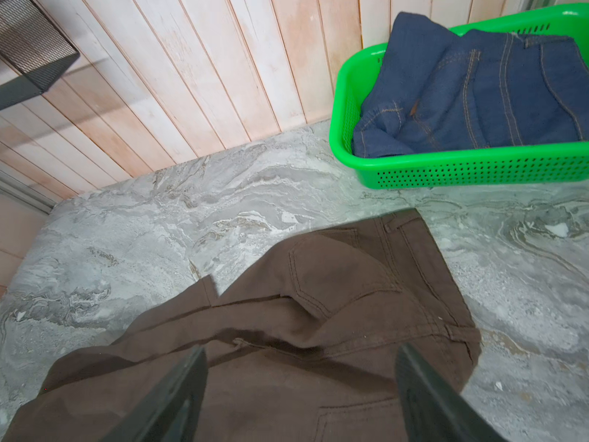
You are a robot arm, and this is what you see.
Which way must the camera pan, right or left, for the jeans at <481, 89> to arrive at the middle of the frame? right
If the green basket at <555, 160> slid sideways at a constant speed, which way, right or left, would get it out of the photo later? left
